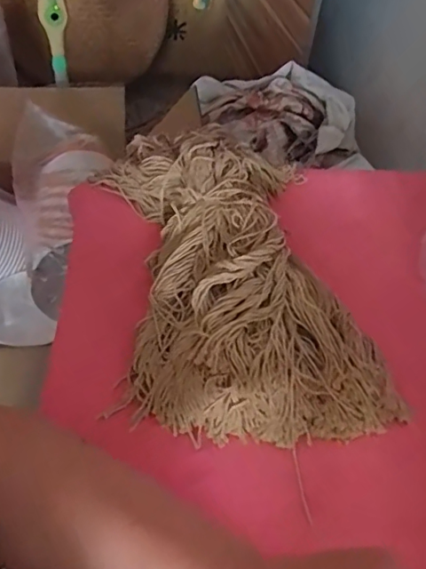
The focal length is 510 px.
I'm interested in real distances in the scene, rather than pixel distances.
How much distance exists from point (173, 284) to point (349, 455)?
0.190 metres

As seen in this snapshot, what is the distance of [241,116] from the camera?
1132mm

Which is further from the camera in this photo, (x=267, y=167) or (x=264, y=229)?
(x=267, y=167)

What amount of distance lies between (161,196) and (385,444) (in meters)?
0.308

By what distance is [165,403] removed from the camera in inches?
15.81

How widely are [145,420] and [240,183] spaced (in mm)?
247

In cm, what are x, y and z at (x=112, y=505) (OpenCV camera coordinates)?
(-5.6, 12.1, 28.9)

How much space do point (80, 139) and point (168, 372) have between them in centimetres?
74.3

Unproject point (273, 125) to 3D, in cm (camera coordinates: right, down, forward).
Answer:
(12.7, -33.1, 105.9)

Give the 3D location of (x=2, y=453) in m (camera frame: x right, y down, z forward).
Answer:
(-0.129, 0.103, 0.316)

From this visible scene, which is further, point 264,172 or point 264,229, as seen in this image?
point 264,172

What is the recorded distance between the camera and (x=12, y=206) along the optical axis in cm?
93.7

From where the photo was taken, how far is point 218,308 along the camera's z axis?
16.06 inches

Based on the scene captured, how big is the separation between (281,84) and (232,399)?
0.848 meters

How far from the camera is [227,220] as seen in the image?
0.476 m

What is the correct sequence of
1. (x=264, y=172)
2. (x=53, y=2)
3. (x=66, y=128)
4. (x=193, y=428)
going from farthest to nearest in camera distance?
(x=53, y=2)
(x=66, y=128)
(x=264, y=172)
(x=193, y=428)

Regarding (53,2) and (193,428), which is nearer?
(193,428)

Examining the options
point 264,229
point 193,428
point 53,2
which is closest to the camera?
point 193,428

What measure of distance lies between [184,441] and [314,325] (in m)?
0.136

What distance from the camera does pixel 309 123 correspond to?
1064mm

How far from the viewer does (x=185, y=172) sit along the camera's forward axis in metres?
0.517

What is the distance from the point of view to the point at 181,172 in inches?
20.36

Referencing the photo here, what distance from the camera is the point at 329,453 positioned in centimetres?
39.3
